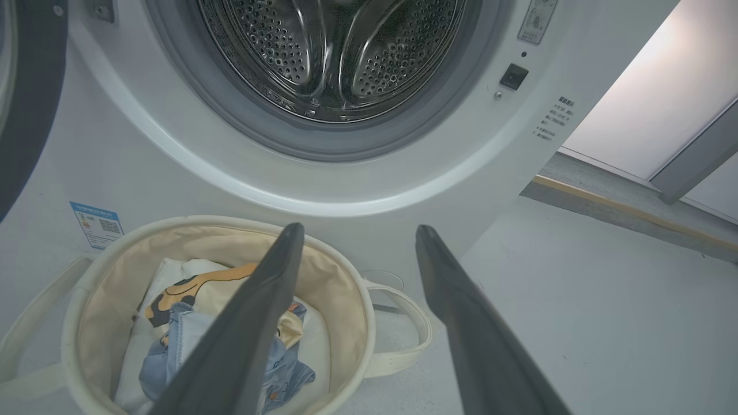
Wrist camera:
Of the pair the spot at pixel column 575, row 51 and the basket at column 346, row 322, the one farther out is the basket at column 346, row 322.
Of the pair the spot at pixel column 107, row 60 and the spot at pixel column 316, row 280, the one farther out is the spot at pixel column 316, row 280.
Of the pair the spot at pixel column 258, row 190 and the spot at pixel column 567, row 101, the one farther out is the spot at pixel column 258, row 190.
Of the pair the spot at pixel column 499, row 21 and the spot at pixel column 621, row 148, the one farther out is the spot at pixel column 621, row 148.
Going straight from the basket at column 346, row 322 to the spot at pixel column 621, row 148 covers 1686 mm.
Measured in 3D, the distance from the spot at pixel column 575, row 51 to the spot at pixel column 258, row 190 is 388 mm.
